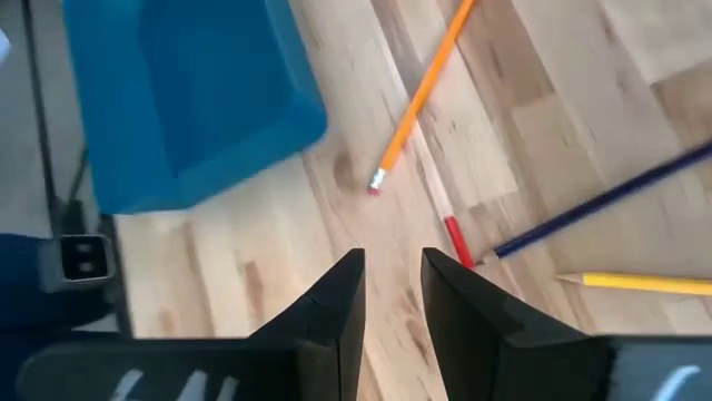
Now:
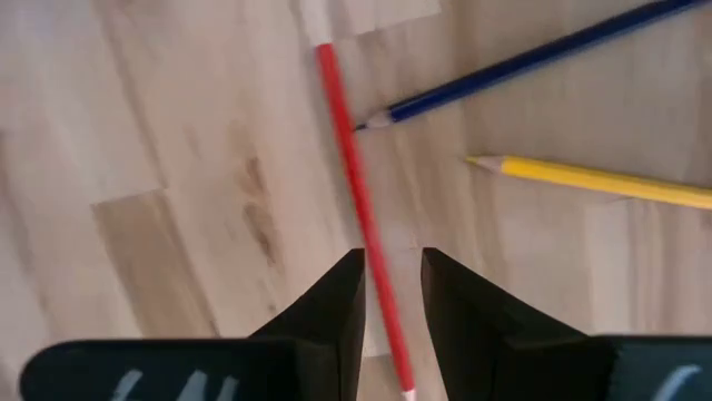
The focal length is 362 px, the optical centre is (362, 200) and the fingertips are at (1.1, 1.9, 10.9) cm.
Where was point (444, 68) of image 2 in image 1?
[527, 221]
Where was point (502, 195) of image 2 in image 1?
[590, 301]
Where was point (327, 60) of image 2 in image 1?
[452, 225]
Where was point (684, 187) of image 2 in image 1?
out of view
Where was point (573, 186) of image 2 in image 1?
[645, 290]
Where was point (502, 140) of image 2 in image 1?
[581, 262]
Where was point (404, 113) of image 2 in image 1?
[506, 251]
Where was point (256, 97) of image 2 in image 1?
[409, 250]
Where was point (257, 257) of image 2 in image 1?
[417, 359]
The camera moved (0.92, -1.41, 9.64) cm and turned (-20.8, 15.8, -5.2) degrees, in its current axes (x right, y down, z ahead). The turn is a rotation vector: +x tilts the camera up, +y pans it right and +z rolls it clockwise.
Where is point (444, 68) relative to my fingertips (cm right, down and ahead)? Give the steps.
Same point in image 1: (527, 221)
Lens distortion: small
Corrected for the turn = (527, 221) rotated by (20.8, -15.8, 5.2) degrees = (424, 99)
Shift in y = 99 - 68 = 31 px
Pixels from centre = 99 - 200 = -101 px
Depth = (focal length * move down - pixels from centre * move ahead) / shift = (362 * (-1.41) - (-101) * 9.64) / 31 = (-510.42 - (-973.64)) / 31 = 463.22 / 31 = 14.9 cm
Right of the camera = (x - centre x) * depth / focal length = (444 - 362) * 14.9 / 362 = 3.4 cm
Down from the camera = (y - centre y) * depth / focal length = (68 - 200) * 14.9 / 362 = -5.4 cm
Offset = (right, down, depth) - fingertips = (3.4, -5.4, 14.9) - (1.1, 1.9, 10.9) = (2.3, -7.3, 4.0) cm
If I closed now, would that point be between the fingertips? no
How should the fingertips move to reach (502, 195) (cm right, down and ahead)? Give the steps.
Same point in image 1: (590, 301)
Lens distortion: small
Corrected for the turn = (590, 301) rotated by (20.8, -15.8, 5.2) degrees = (460, 176)
Shift in x = 460 - 502 = -42 px
Pixels from centre = 460 - 362 = 98 px
Depth = (focal length * move right - pixels from centre * move ahead) / shift = (362 * 0.92 - 98 * 9.64) / (-42) = (333.04 - 944.72) / (-42) = -611.68 / (-42) = 14.6 cm
Right of the camera = (x - centre x) * depth / focal length = (502 - 362) * 14.6 / 362 = 5.6 cm
Down from the camera = (y - centre y) * depth / focal length = (195 - 200) * 14.6 / 362 = -0.2 cm
Offset = (right, down, depth) - fingertips = (5.6, -0.2, 14.6) - (1.1, 1.9, 10.9) = (4.5, -2.1, 3.7) cm
If I closed now, would that point be between the fingertips? no
